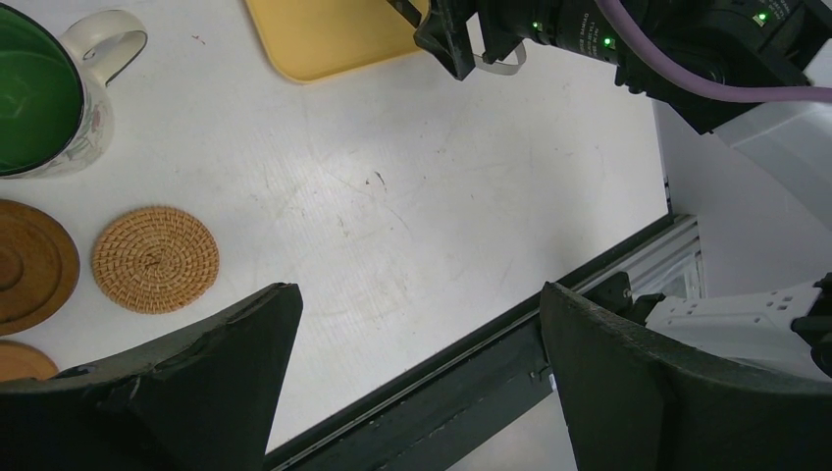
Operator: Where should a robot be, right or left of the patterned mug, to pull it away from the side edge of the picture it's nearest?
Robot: Right.
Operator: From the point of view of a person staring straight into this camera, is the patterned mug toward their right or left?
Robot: Right.
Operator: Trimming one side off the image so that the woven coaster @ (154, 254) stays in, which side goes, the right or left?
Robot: Right.
